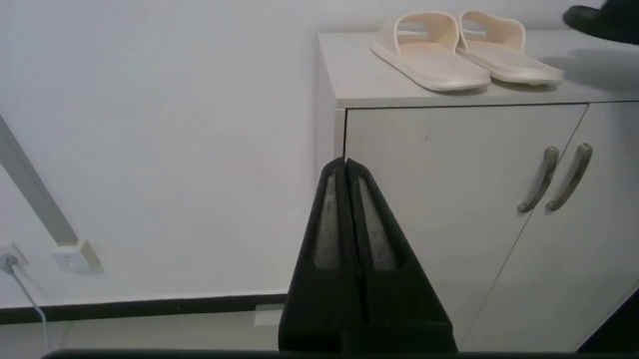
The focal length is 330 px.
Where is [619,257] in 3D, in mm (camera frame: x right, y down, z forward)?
(516, 128, 534)

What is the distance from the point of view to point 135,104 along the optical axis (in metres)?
0.620

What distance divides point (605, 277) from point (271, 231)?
27.25 inches

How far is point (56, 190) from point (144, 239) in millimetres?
216

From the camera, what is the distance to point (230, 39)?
0.572 metres

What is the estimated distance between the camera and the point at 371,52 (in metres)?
0.453

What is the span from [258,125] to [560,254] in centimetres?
58.7

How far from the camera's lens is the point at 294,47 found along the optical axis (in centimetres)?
58.8

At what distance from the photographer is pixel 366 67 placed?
1.291 feet

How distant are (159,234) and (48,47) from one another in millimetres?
451

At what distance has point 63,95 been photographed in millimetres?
598

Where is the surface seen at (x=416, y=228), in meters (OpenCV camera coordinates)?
(0.139, 0.063, 0.442)

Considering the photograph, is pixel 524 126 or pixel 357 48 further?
pixel 357 48

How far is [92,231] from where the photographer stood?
0.786 m

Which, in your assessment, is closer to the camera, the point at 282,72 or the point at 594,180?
the point at 594,180

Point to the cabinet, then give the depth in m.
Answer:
[440,189], 0.404 m

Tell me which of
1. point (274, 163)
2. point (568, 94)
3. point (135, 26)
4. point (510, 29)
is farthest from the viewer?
point (274, 163)

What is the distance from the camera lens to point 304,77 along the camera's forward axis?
2.012 ft
